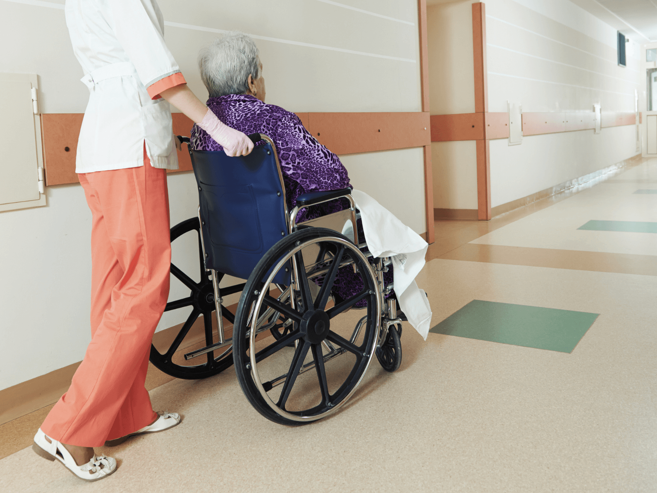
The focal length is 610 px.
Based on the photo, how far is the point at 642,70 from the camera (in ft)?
43.5

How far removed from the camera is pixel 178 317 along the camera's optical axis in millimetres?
2437

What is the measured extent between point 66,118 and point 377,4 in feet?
7.94

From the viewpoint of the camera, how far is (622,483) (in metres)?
1.41

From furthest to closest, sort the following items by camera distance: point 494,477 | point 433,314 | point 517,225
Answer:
point 517,225
point 433,314
point 494,477

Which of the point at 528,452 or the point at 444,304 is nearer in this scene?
the point at 528,452

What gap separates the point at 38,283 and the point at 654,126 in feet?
45.5

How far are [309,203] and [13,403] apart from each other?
3.78 feet

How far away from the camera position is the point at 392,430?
173cm

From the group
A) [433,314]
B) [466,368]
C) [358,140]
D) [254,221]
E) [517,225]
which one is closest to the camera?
[254,221]

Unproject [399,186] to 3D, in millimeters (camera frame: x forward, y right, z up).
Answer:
(4083, 473, 403)

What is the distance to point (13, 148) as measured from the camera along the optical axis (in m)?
1.82

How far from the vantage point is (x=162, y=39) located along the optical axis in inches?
59.2

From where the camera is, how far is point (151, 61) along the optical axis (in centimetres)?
146

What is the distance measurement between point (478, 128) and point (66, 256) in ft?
13.7

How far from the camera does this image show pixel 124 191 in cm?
153

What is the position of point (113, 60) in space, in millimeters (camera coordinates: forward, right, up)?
(1537, -556, 482)

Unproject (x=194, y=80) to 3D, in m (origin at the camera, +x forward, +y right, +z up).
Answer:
(2.49, -0.56, 0.69)

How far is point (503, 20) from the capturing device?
5809 mm

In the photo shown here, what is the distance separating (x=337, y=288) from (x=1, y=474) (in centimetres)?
111

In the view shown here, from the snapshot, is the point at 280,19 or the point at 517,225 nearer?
the point at 280,19

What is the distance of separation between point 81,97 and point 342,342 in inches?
47.9
